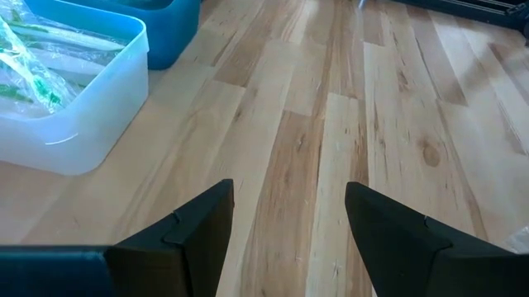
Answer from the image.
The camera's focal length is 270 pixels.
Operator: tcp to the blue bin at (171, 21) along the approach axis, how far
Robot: 180 millimeters
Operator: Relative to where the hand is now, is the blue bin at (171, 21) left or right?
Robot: left
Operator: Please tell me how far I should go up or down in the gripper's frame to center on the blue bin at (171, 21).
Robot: up 85 millimeters
